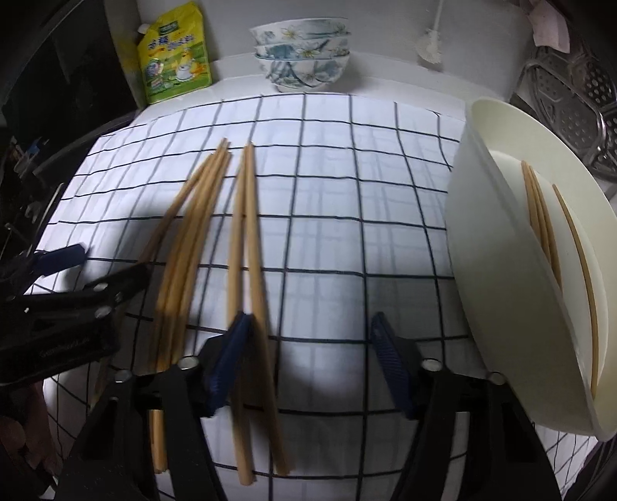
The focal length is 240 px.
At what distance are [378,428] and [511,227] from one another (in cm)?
11.1

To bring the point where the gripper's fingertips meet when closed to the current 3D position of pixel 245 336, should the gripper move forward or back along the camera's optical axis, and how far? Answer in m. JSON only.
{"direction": "back", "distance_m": 0.022}

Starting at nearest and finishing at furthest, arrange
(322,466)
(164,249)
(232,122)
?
(322,466)
(164,249)
(232,122)

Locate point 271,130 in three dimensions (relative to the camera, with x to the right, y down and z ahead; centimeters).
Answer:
(-3.5, -12.3, 19.4)

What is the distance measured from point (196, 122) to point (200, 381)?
25.1cm

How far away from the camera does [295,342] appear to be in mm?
118

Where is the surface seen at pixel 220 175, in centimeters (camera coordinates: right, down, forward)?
(-7.1, -6.9, 16.9)

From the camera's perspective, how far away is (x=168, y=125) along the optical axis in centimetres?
20.4

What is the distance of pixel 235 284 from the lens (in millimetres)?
130

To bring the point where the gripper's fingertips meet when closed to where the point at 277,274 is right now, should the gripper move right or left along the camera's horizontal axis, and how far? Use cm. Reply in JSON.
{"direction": "left", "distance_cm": 2.0}

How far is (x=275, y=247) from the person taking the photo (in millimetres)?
143

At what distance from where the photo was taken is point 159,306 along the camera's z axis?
0.122 m

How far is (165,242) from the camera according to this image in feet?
0.476

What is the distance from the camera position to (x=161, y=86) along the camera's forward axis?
0.828 feet

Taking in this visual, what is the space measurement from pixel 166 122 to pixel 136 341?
0.241 meters

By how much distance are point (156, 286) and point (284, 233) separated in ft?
0.302

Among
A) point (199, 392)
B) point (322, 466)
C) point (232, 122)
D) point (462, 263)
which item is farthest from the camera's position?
point (232, 122)

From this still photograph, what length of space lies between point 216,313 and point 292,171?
11.6 centimetres

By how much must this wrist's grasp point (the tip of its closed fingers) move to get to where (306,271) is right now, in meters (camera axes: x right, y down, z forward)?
(-0.003, -0.031, 0.006)

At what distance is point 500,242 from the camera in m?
0.072

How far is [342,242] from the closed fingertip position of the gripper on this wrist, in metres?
0.055

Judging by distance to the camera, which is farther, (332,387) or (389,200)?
(389,200)

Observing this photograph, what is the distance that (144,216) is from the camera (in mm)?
156

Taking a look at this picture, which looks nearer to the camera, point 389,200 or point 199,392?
point 199,392

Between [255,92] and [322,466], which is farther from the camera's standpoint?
[255,92]

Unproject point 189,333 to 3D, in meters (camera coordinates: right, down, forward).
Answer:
(-0.068, 0.040, 0.118)

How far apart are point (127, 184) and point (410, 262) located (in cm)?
26.0
